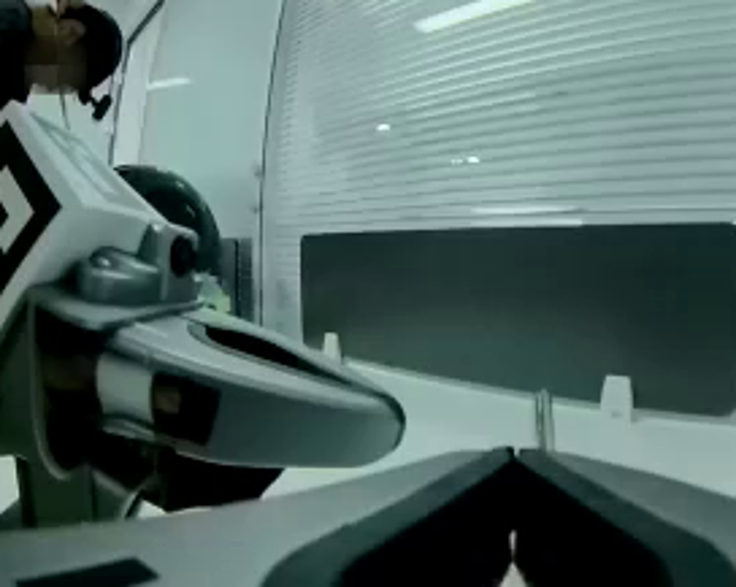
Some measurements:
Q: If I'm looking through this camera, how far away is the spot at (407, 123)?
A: 707 millimeters
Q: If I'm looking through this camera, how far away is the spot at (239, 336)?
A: 188 millimeters
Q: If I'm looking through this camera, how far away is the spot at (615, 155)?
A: 453 millimeters
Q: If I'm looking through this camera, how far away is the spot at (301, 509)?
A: 80 millimeters
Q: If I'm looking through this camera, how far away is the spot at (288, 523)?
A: 75 millimeters
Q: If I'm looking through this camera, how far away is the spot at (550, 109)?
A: 513 millimeters
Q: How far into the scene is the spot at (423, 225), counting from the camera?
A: 697 millimeters
